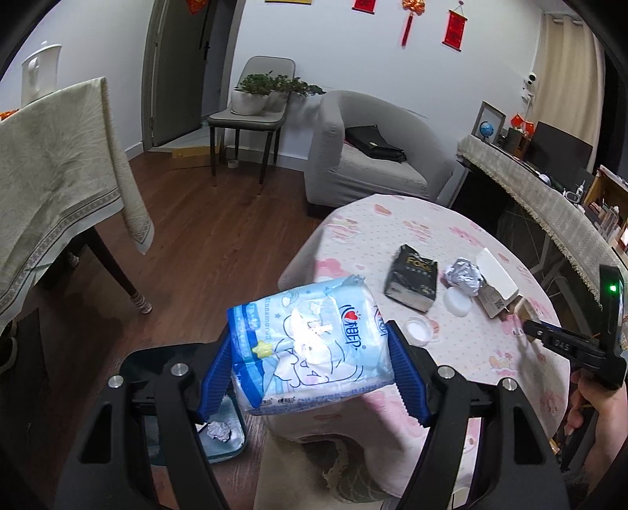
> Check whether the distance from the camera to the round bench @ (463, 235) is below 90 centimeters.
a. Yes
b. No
a. Yes
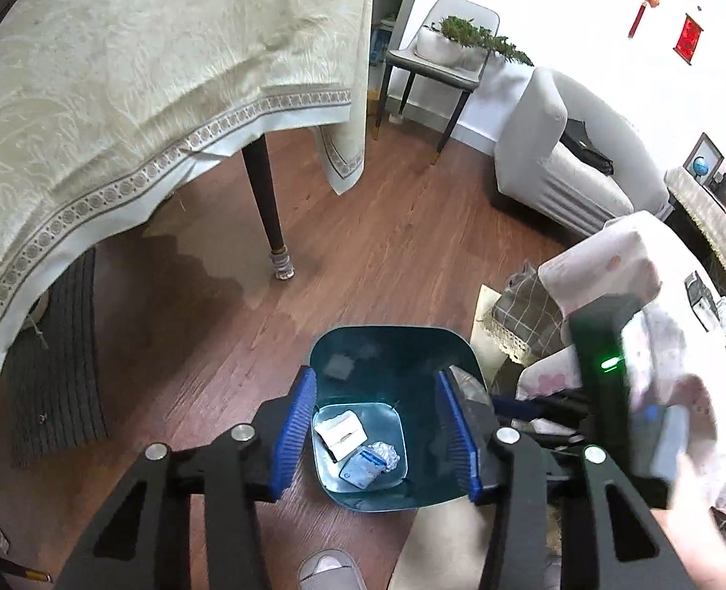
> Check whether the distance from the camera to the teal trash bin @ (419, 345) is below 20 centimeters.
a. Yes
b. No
b. No
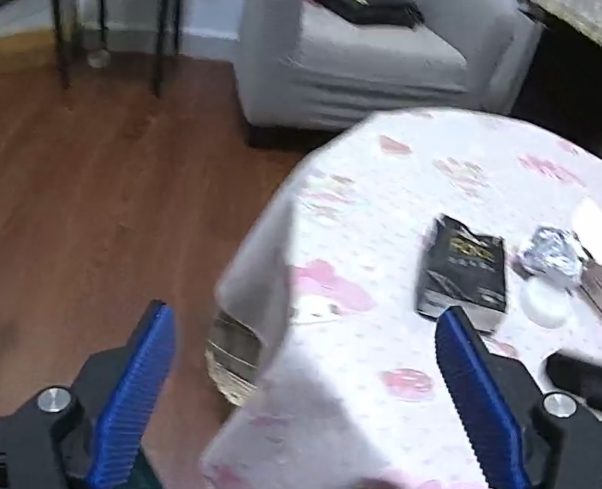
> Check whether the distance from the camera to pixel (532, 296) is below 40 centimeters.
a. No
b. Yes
b. Yes
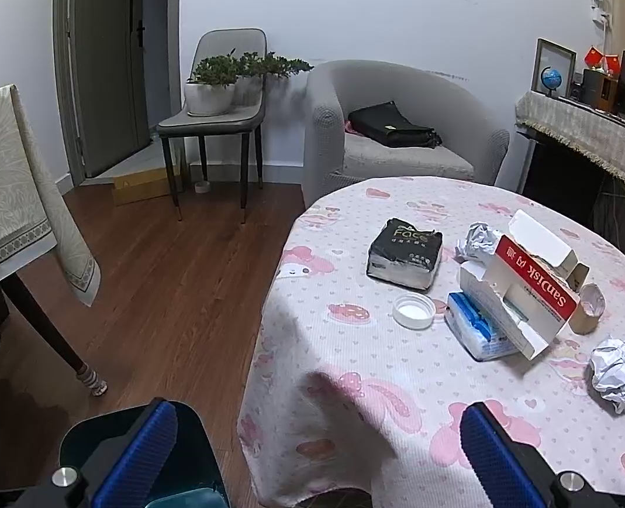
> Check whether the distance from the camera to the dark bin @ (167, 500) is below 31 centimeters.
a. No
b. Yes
a. No
